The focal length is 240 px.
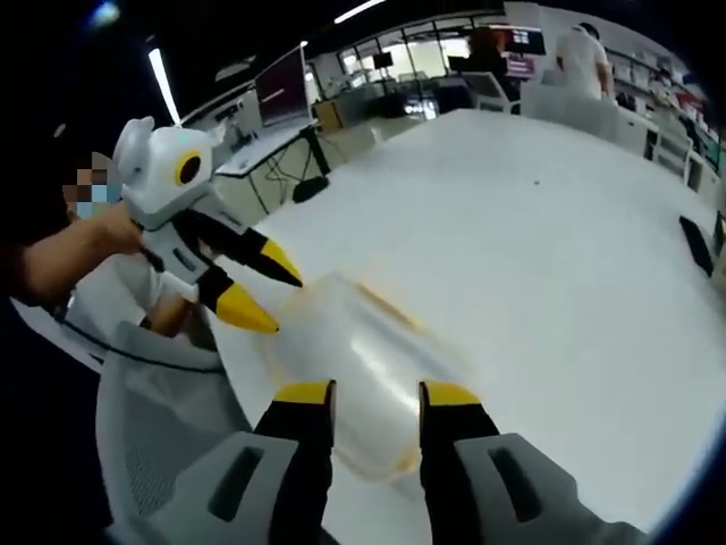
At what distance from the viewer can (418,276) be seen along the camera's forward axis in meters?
0.292

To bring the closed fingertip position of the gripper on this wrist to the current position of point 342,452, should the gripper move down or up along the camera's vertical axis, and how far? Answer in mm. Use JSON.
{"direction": "down", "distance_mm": 107}

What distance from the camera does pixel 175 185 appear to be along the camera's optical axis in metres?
0.119

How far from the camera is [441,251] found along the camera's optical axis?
1.009 ft

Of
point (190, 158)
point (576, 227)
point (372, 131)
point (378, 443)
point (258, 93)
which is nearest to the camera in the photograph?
point (190, 158)

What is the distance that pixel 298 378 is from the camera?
0.794 feet

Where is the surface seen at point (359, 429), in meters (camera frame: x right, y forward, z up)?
(-0.013, 0.190, -0.142)

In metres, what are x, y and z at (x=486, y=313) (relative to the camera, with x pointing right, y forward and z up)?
(0.119, 0.232, -0.039)

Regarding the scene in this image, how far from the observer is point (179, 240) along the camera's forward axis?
0.142 meters

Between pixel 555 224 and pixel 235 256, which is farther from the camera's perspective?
pixel 555 224

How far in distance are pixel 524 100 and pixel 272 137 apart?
974 millimetres

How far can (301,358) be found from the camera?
0.852ft

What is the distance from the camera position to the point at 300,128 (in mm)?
534

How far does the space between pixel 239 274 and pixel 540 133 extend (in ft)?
2.994

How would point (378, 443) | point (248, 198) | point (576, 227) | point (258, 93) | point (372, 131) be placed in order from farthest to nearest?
point (372, 131) → point (248, 198) → point (258, 93) → point (576, 227) → point (378, 443)

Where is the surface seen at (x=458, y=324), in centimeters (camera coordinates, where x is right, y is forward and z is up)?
(8.9, 23.4, -4.9)

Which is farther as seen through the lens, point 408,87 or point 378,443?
point 408,87

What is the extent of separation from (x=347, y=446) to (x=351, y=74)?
5.863 metres

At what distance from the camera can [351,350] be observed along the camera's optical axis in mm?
250

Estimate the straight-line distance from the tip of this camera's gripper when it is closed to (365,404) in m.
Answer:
0.104

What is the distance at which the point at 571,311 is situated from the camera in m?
0.195

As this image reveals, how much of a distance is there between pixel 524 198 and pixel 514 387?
0.311m

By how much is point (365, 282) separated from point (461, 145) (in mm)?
479

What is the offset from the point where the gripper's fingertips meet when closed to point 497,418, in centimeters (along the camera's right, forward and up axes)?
(9.7, 3.4, -6.8)

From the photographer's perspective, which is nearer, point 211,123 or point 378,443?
point 378,443

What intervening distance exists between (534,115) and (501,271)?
2.950 ft

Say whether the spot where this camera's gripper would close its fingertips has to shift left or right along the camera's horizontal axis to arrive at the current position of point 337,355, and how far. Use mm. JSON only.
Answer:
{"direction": "left", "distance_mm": 50}
